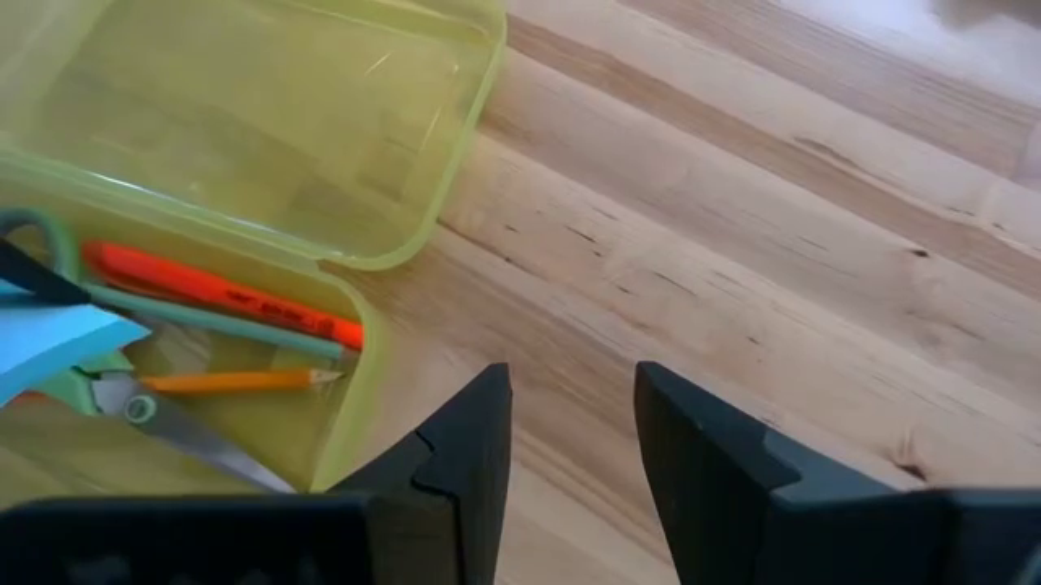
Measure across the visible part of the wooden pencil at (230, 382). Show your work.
Actual size: about 8.6 cm
Opposite edges: (147, 387), (340, 376)
Size in pixels = sqrt((340 - 147)^2 + (387 - 376)^2) = 193 px
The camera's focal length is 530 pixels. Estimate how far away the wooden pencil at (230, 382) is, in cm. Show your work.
Depth = focal length * actual size / size in pixels = 530 * 8.6 / 193 = 23.6 cm
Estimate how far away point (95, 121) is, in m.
0.251
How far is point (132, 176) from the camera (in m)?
0.245
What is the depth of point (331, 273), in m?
0.233
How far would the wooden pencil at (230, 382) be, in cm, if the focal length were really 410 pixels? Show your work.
Depth = focal length * actual size / size in pixels = 410 * 8.6 / 193 = 18.3 cm
